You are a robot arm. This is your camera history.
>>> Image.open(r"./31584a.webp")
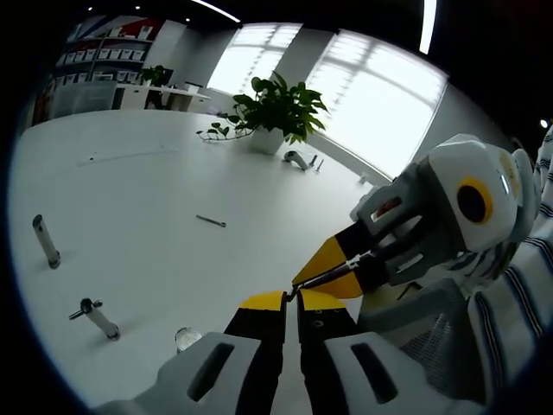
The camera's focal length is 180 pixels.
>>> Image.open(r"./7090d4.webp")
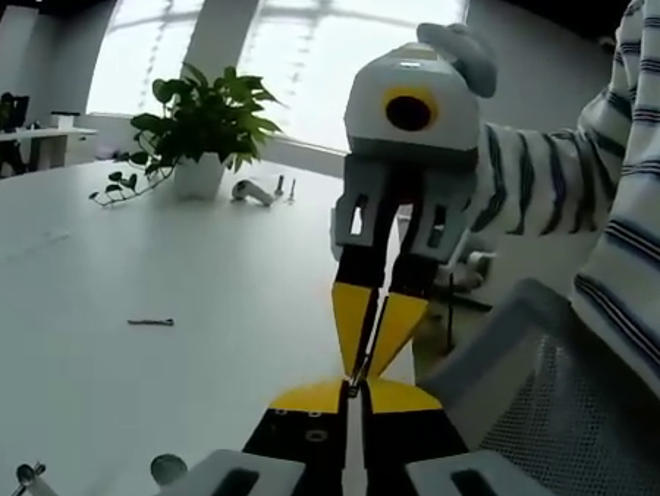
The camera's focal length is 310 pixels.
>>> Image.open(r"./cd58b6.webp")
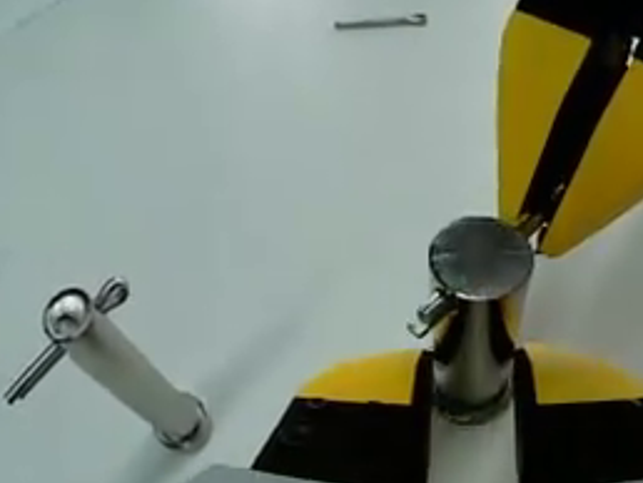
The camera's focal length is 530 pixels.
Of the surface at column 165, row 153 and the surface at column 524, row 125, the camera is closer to the surface at column 524, row 125.
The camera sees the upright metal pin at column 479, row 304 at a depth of 3.5 in.
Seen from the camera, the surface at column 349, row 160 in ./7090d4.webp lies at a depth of 7.4 in.
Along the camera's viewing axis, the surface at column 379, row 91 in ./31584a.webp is 69.5 in out.
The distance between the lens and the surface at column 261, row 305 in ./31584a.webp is 3.5 in.
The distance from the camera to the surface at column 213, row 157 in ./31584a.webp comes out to 19.4 in.
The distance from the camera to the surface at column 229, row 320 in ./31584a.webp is 6.5 in.
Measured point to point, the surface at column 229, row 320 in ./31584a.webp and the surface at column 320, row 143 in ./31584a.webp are 92.5 in apart.
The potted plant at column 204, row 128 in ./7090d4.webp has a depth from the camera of 26.1 in.
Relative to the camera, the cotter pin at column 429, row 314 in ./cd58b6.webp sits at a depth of 3.6 in.
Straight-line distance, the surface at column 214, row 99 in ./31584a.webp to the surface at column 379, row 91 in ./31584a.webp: 118.8 in.
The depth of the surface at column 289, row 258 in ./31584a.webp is 11.7 in.
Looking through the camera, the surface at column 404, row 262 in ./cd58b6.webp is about 6.9 in away.
